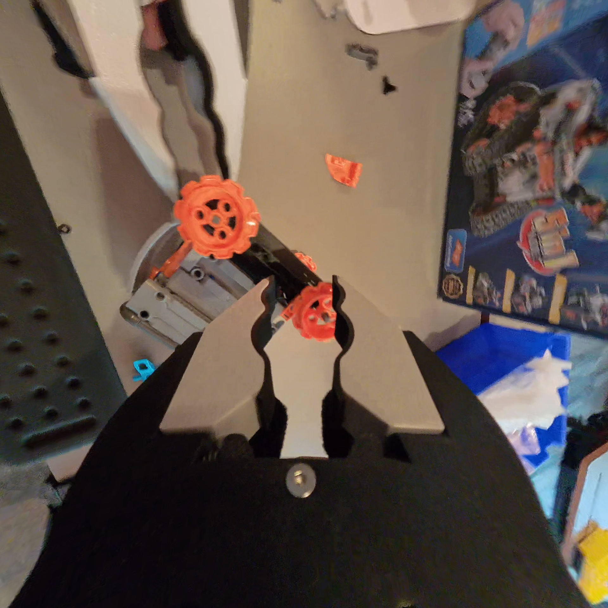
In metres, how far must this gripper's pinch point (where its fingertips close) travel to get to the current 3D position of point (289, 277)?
0.015

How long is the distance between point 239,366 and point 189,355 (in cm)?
1.8

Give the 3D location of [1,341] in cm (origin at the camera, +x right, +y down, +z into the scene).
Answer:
(-23.4, 2.9, 19.7)

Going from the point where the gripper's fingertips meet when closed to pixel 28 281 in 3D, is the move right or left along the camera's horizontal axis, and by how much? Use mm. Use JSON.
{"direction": "left", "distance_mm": 211}

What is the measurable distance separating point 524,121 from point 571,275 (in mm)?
156

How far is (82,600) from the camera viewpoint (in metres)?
0.036

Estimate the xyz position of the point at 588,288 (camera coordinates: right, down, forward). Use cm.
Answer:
(25.2, -1.4, 22.6)

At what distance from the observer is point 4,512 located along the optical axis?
1.107m

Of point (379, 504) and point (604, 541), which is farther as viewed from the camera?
point (604, 541)

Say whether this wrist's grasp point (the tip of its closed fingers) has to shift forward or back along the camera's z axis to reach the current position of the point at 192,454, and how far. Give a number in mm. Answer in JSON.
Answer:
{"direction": "back", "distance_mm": 96}

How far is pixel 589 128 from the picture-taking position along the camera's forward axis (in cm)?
21.1

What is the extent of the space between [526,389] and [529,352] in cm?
6.1

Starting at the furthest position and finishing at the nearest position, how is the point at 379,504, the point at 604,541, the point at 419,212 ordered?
the point at 604,541 > the point at 419,212 > the point at 379,504

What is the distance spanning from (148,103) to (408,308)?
34.1 centimetres

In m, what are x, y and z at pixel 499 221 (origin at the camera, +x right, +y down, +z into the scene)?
(0.216, -0.091, 0.282)

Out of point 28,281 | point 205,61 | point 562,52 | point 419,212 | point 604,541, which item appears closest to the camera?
point 205,61

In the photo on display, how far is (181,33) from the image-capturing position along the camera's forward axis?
0.134m

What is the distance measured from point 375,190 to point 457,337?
0.273 metres

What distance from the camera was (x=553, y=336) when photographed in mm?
337

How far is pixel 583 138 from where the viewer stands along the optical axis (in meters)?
0.214

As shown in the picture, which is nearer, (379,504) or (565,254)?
(379,504)

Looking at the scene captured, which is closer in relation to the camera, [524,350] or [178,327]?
[178,327]

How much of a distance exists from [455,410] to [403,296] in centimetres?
30.4

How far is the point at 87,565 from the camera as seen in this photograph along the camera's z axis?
39 millimetres

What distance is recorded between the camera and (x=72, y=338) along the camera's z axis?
214 mm

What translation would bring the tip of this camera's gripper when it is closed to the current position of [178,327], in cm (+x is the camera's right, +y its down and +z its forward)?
(-8.2, 3.0, 1.2)

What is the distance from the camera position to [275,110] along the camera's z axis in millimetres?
243
